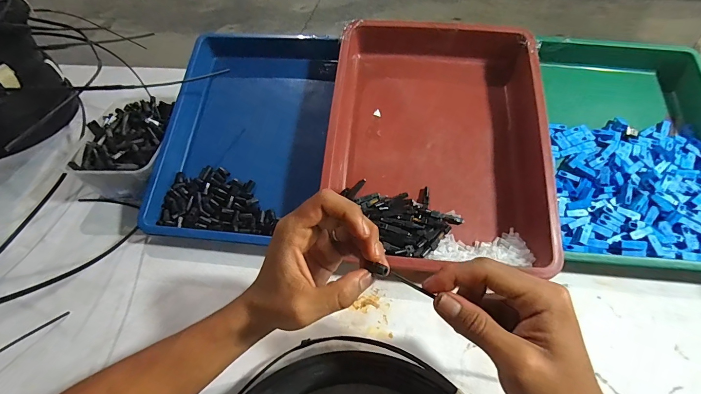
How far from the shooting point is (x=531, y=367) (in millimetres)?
201

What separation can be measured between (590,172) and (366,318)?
1.093 ft

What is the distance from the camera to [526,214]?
42.3 cm

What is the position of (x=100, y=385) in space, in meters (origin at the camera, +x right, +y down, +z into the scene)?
(-0.184, 0.137, 0.245)

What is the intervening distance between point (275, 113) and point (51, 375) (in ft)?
1.274

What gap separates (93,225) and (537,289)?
524 mm

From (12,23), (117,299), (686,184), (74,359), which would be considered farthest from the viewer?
(12,23)

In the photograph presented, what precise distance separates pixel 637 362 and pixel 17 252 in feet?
2.317

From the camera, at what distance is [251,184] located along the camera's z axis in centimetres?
45.6

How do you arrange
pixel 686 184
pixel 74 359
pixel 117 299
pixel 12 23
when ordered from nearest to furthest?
pixel 74 359 < pixel 117 299 < pixel 686 184 < pixel 12 23

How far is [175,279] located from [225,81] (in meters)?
0.302

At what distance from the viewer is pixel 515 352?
0.206 metres

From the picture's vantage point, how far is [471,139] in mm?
472

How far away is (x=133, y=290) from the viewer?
386 millimetres

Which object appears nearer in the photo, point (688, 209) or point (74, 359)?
point (74, 359)

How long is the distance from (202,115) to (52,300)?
0.296 m

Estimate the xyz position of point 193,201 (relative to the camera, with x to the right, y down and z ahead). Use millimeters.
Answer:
(-212, 5, 448)

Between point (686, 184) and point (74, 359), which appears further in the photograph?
point (686, 184)

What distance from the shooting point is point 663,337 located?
35.6 cm

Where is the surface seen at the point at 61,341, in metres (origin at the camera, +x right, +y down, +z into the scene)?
(-0.300, 0.149, 0.345)

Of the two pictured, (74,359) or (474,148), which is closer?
(74,359)

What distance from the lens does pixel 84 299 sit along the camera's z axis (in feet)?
1.235

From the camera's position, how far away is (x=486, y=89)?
500 millimetres
